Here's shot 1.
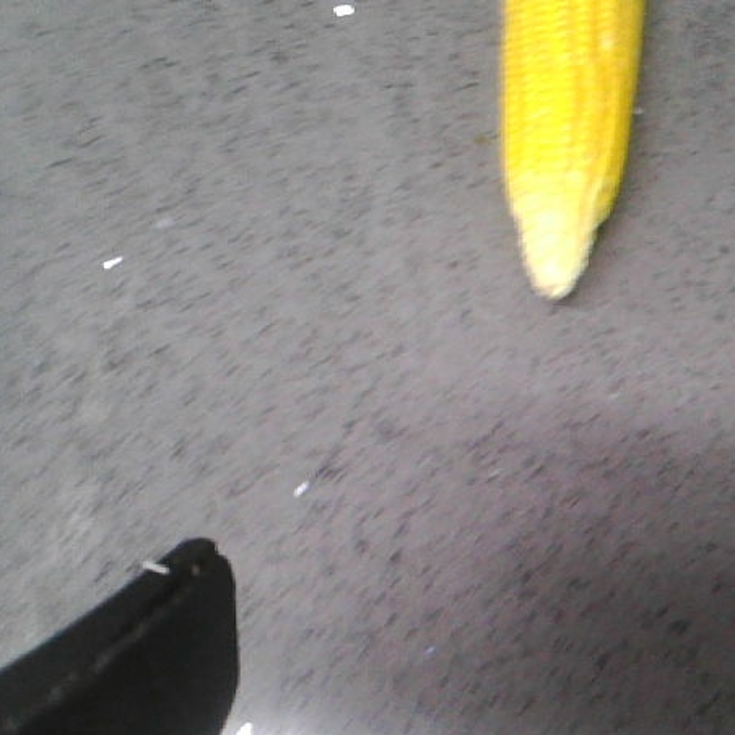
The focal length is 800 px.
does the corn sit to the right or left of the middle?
right

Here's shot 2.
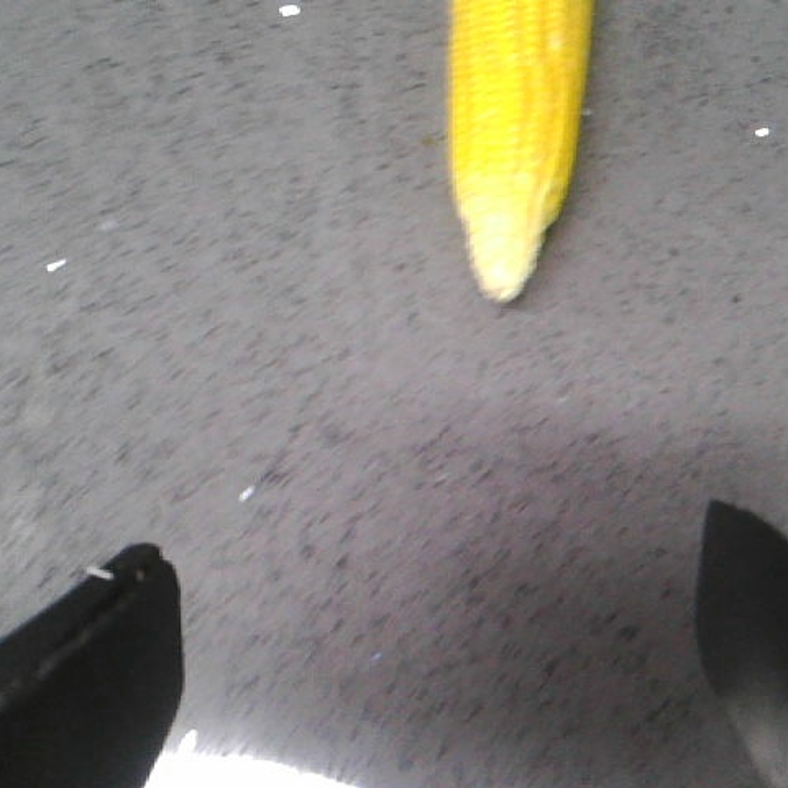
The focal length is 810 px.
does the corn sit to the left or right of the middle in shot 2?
right

